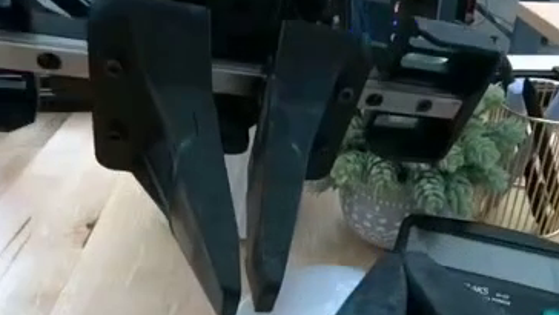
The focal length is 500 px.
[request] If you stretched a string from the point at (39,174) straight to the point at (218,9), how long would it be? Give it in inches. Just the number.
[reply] 14.7
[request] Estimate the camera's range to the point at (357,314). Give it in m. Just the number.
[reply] 0.074
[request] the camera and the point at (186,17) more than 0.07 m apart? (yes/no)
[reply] Yes.
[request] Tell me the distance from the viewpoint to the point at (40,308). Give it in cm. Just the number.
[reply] 32.6
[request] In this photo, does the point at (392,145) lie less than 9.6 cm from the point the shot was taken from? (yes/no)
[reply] No.
